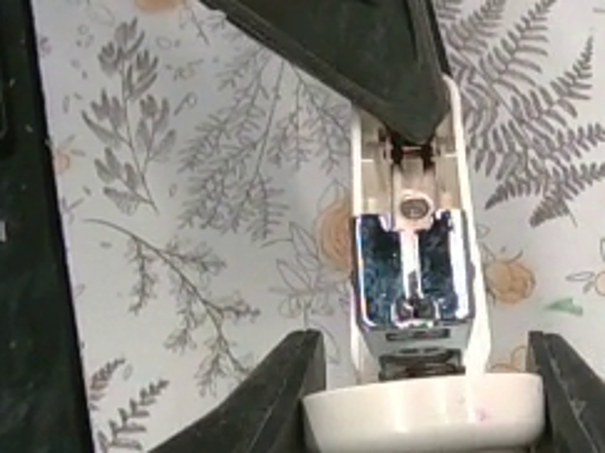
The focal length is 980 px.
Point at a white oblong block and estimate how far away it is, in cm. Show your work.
Location: (466, 416)
Endpoints: (308, 428), (544, 410)
Apparent size = sqrt((544 - 308)^2 + (428 - 410)^2) = 237 px
Actual size: about 2.8 cm
Depth = focal length * actual size / apparent size = 980 * 2.8 / 237 = 11.6 cm
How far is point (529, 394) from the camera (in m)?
0.117
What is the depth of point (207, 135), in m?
0.405
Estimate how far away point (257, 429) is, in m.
0.101
